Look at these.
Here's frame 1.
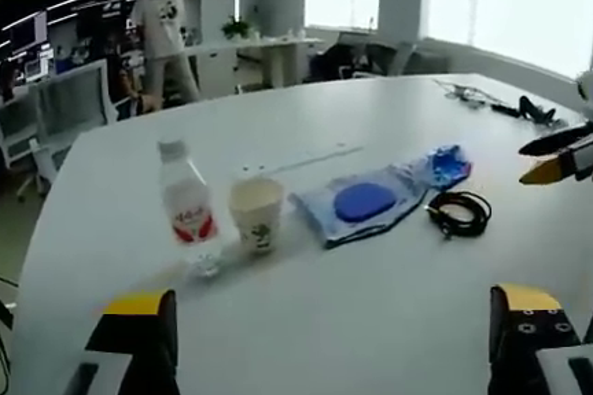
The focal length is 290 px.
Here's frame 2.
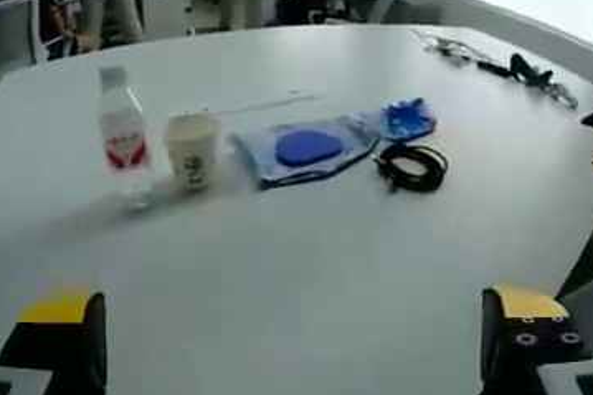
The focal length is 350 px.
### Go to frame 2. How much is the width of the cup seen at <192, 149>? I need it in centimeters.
Just about 5.8 cm.

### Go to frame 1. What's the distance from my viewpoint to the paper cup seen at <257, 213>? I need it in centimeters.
Maybe 32.5 cm.

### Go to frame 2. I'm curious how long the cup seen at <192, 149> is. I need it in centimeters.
It's 9.7 cm long.

